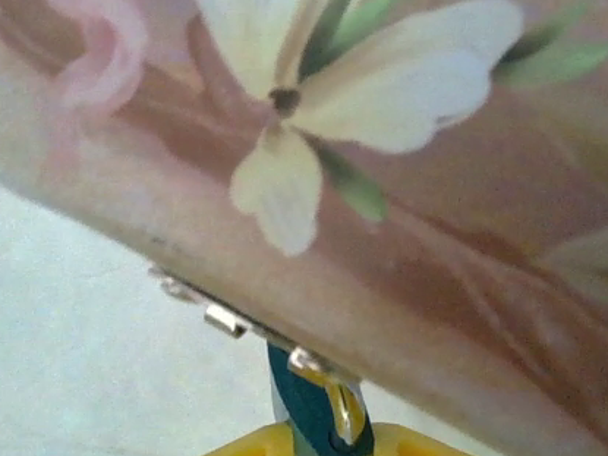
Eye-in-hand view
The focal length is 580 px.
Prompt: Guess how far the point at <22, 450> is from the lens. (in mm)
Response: I'd estimate 190 millimeters.

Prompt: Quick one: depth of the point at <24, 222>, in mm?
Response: Approximately 190 millimeters.

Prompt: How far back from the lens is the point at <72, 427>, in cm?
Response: Roughly 18.1 centimeters.

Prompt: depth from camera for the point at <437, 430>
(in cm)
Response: Maybe 13.7 centimeters.

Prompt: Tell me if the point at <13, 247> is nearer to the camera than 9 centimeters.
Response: no

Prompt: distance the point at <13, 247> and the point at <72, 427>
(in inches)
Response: That's roughly 2.4 inches.

